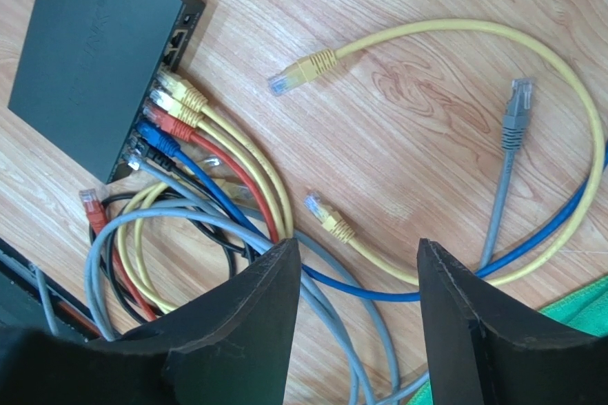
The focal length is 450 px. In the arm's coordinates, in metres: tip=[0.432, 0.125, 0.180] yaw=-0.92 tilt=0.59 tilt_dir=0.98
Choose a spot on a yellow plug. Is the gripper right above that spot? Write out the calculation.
Yellow plug: pixel (313, 65)
Spot straight below the gripper: (411, 147)
Gap right in the picture ≈ -0.056 m
Gap up in the picture ≈ 0.054 m
Picture right, in the arm's axes = (cos(yaw), sin(yaw)) = (cos(-0.92), sin(-0.92)) = (0.606, -0.796)
Picture up, in the arm's axes = (-sin(yaw), cos(yaw)) = (0.796, 0.606)
Move = gap right · picture right + gap up · picture up = -0.056 · (0.606, -0.796) + 0.054 · (0.796, 0.606) = (0.009, 0.077) m
Goal = tip + move = (0.432, 0.125) + (0.009, 0.077) = (0.441, 0.202) m
Distance to move = √(0.009² + 0.077²) = 0.078 m
Lined up (within 0.02 m)? 0.078 ≥ 0.02, so no
